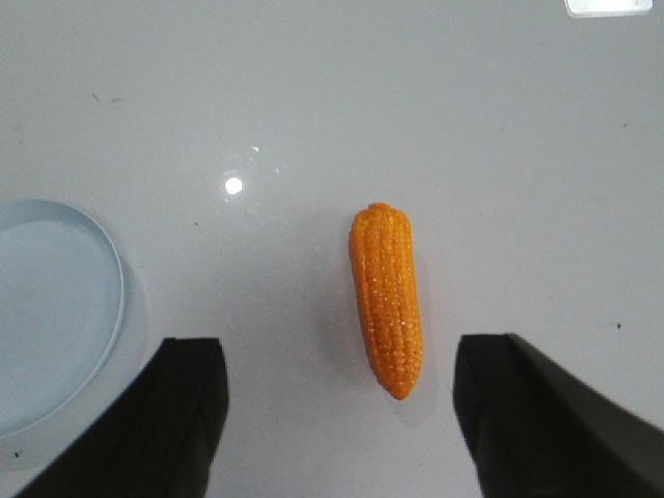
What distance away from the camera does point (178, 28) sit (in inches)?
20.05

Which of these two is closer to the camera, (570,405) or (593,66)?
(570,405)

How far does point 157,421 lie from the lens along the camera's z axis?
0.087 metres

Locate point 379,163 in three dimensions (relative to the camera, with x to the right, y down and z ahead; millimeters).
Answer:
(43, -62, 432)

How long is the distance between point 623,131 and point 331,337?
295 millimetres

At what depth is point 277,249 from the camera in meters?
0.408

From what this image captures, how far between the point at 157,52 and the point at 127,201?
0.532 ft

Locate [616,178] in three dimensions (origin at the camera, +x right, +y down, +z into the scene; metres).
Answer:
(0.229, -0.046, 0.410)

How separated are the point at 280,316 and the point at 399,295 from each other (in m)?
0.096

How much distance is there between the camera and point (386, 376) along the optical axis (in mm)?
336

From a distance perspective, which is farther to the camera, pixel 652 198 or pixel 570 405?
pixel 652 198

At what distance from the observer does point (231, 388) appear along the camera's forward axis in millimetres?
367

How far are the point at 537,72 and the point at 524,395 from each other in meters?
0.432

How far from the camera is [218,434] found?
0.356 ft

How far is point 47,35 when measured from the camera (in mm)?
518

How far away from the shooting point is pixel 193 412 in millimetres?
90

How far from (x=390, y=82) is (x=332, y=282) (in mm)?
197

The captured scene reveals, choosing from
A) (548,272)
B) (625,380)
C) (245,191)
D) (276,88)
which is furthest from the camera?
(276,88)

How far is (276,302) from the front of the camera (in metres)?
0.390

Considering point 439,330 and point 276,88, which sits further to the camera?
point 276,88

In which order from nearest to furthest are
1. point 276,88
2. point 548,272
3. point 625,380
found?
point 625,380 < point 548,272 < point 276,88

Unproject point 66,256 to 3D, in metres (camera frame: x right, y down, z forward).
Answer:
(-0.212, 0.016, 0.417)

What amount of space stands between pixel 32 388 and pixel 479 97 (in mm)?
426
